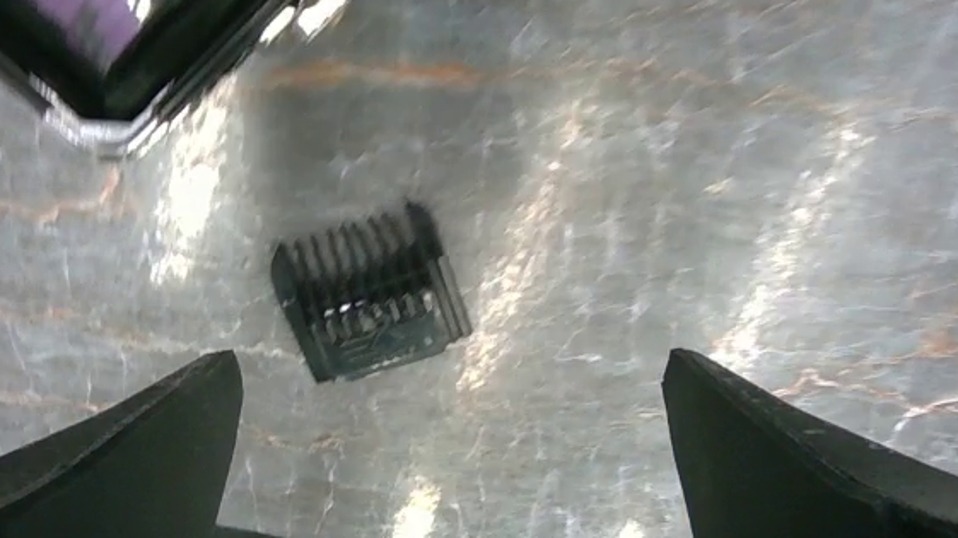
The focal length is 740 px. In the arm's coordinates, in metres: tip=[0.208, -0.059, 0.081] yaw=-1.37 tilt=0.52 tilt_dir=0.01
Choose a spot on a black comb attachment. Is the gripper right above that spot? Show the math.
Black comb attachment: pixel (366, 286)
Going straight down, the gripper lands at: (426, 254)
Gap right in the picture ≈ -0.018 m
Gap up in the picture ≈ -0.008 m
Picture right, in the arm's axes = (cos(yaw), sin(yaw)) = (cos(-1.37), sin(-1.37)) = (0.199, -0.980)
Picture up, in the arm's axes = (-sin(yaw), cos(yaw)) = (0.980, 0.199)
Move = gap right * picture right + gap up * picture up = -0.018 * (0.199, -0.980) + (-0.008) * (0.980, 0.199) = (-0.011, 0.016) m
Goal = tip + move = (0.208, -0.059) + (-0.011, 0.016) = (0.197, -0.043) m
Length of the move = sqrt((-0.011)^2 + 0.016^2) = 0.019 m
Lined up (within 0.02 m)? 0.019 < 0.02, so yes
